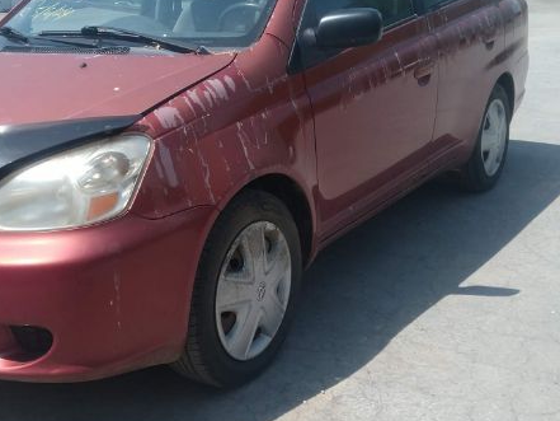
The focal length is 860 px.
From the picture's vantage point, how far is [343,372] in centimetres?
331

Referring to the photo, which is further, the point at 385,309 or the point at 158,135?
the point at 385,309

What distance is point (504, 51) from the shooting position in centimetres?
544

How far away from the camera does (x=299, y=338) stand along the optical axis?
3605 mm

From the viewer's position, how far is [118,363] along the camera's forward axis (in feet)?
8.79

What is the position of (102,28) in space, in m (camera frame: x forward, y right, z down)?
(3.68, -0.77, -0.79)

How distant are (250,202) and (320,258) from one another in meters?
1.57

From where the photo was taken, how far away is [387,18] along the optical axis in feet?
13.6

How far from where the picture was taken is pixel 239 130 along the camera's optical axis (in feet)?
9.88

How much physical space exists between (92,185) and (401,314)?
5.68 feet

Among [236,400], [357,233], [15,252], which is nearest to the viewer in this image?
[15,252]

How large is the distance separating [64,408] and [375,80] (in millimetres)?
1936

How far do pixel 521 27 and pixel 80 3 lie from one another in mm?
3107

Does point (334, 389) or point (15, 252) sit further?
point (334, 389)

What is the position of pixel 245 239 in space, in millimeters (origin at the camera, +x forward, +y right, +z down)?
(3076, -123, 103)

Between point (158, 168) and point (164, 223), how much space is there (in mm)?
172

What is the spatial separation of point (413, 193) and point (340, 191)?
2068 mm

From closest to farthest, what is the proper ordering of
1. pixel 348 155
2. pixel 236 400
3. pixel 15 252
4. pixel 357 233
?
1. pixel 15 252
2. pixel 236 400
3. pixel 348 155
4. pixel 357 233

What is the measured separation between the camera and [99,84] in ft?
9.83

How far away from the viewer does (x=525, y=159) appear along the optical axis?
6.47 meters

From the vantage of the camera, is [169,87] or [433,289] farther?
[433,289]

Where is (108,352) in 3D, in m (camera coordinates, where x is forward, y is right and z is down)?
(2.64, -0.53, 0.44)

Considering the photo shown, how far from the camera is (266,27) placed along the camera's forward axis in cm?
338
